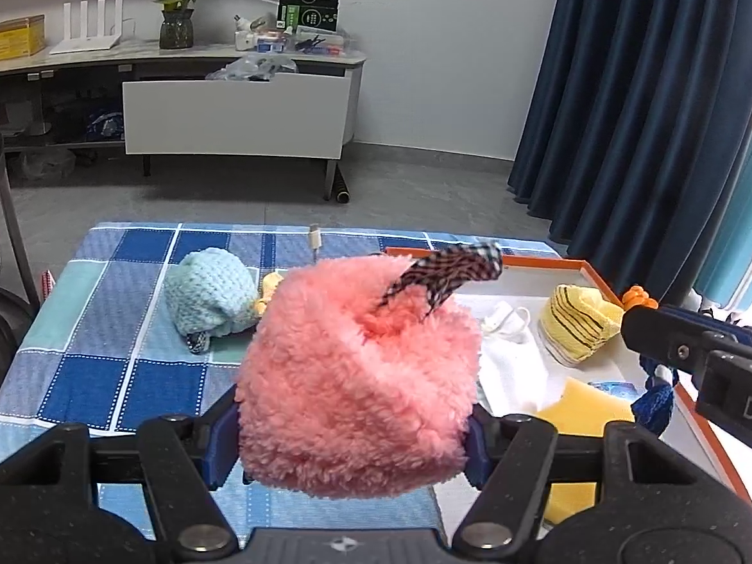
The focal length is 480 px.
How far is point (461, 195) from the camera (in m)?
1.56
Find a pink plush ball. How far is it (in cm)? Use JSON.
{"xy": [354, 396], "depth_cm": 11.4}
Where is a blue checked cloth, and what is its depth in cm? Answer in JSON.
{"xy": [104, 358], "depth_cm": 31.6}
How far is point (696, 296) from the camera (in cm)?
124.7
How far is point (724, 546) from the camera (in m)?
0.05
